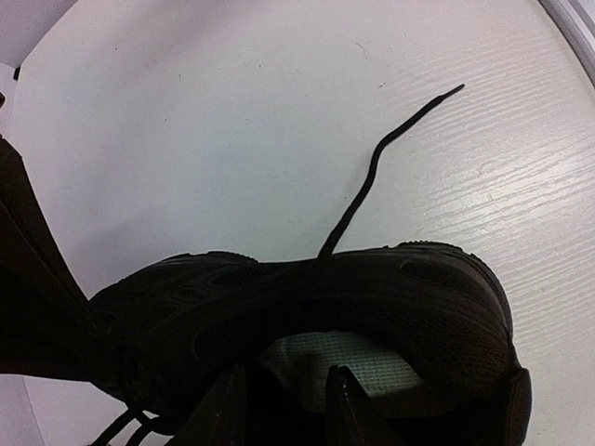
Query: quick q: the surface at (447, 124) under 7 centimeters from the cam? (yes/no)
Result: No
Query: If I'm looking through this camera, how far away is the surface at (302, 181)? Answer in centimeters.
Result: 19.4 centimeters
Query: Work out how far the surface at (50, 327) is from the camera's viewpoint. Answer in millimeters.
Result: 65 millimeters
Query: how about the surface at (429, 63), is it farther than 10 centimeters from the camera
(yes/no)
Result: Yes
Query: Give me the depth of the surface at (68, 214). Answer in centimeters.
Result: 28.2 centimeters
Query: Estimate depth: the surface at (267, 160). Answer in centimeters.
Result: 20.4 centimeters
